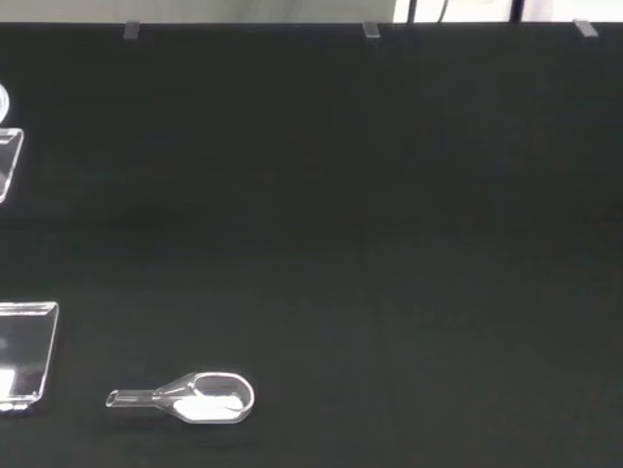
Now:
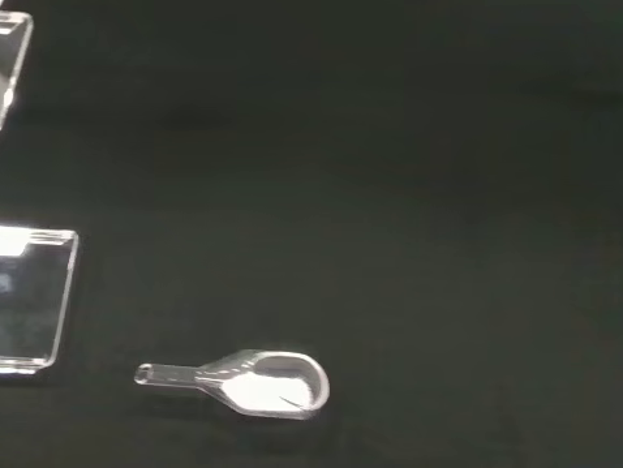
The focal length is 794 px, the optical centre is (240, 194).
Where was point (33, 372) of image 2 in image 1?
[25, 406]
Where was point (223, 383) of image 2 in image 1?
[175, 402]
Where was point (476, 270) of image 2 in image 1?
[370, 312]
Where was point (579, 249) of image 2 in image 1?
[450, 292]
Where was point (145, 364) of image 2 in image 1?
[113, 391]
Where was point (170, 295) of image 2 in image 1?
[132, 344]
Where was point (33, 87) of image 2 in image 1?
[20, 202]
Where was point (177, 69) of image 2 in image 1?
[134, 181]
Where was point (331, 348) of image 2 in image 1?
[259, 374]
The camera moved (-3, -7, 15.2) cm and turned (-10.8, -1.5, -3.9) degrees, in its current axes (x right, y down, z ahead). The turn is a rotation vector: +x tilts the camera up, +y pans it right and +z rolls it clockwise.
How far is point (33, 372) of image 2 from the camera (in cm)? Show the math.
Same point in image 1: (25, 406)
Lens distortion: small
Without the rotation = (25, 406) rotated by (10.8, 1.5, 3.9) degrees = (45, 237)
Disparity in y = 237 - 372 = -135 px
Pixels from centre = 237 - 194 = 43 px
Depth = (focal length · move down - pixels from centre · move ahead) / disparity = (794 · (-7) - 43 · 15.2) / (-135) = (-5558 - 653.6) / (-135) = -6211.6 / (-135) = 46.0 cm
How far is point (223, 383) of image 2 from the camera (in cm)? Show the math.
Same point in image 1: (175, 402)
Lens distortion: small
Without the rotation = (175, 402) rotated by (10.8, 1.5, 3.9) degrees = (189, 244)
Disparity in y = 244 - 383 = -139 px
Pixels from centre = 244 - 194 = 50 px
Depth = (focal length · move down - pixels from centre · move ahead) / disparity = (794 · (-7) - 50 · 15.2) / (-139) = (-5558 - 760) / (-139) = -6318 / (-139) = 45.5 cm
